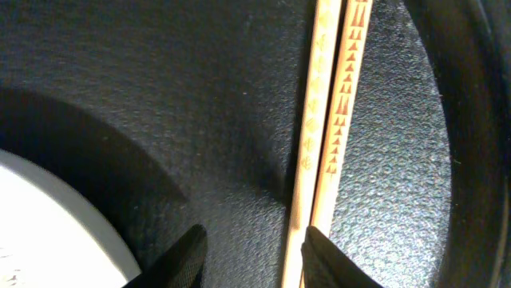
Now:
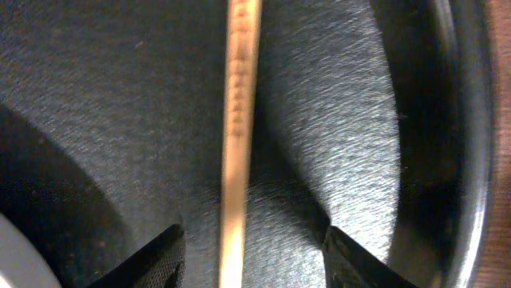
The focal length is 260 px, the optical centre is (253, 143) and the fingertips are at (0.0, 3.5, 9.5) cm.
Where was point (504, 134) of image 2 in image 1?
out of view
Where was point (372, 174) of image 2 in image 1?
[426, 208]
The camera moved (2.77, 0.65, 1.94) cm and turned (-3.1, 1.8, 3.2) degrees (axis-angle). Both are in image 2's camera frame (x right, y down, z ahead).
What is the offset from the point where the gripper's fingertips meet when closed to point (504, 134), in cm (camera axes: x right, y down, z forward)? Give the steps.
In image 1: out of view, so can't triangulate
Estimated depth ≈ 8.9 cm
Right of the camera = (x − centre x) × depth ÷ focal length = (504 − 253) × 8.9 ÷ 260 = 8.6 cm
Down from the camera = (y − centre y) × depth ÷ focal length = (134 − 143) × 8.9 ÷ 260 = -0.3 cm
From the fingertips = (right, down, depth) − fingertips = (8.6, -0.3, 8.9) − (0.0, 3.5, 9.5) = (8.6, -3.8, -0.6) cm
Between the fingers? no
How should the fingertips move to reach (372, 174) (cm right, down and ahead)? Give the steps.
In image 1: (426, 208)
Lens distortion: small
Without the rotation = (426, 208) rotated by (3.1, -1.8, -3.2) degrees = (416, 183)
Shift in x = 416 − 372 = 44 px
Pixels from centre = 416 − 253 = 163 px
Depth = (focal length × move right − pixels from centre × move ahead) ÷ shift = (260 × 2.77 − 163 × 1.94) ÷ 44 = (720.2 − 316.22) ÷ 44 = 403.98 ÷ 44 = 9.2 cm
Right of the camera = (x − centre x) × depth ÷ focal length = (372 − 253) × 9.2 ÷ 260 = 4.2 cm
Down from the camera = (y − centre y) × depth ÷ focal length = (174 − 143) × 9.2 ÷ 260 = 1.1 cm
From the fingertips = (right, down, depth) − fingertips = (4.2, 1.1, 9.2) − (0.0, 3.5, 9.5) = (4.2, -2.4, -0.3) cm
Between the fingers? no
